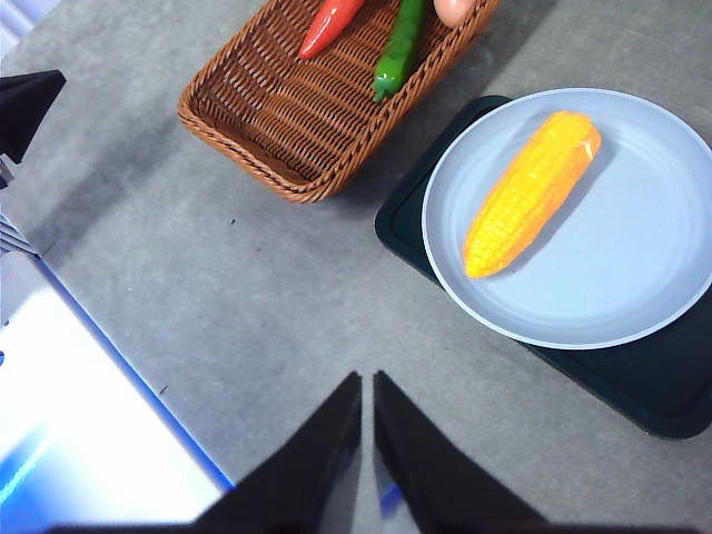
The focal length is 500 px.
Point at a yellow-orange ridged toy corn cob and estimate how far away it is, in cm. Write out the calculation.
Location: (532, 193)
Opposite edges: (467, 275), (586, 117)
Size in pixels = sqrt((586 - 467)^2 + (275 - 117)^2) = 198 px
True size ≈ 13.5 cm
Distance from the camera = focal length * true size / size in pixels = 500 * 13.5 / 198 = 34.1 cm
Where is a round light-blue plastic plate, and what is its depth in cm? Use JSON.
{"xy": [634, 278], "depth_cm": 33.6}
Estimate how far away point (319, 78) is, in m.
0.49
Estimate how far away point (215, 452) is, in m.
0.38
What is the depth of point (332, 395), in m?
0.10
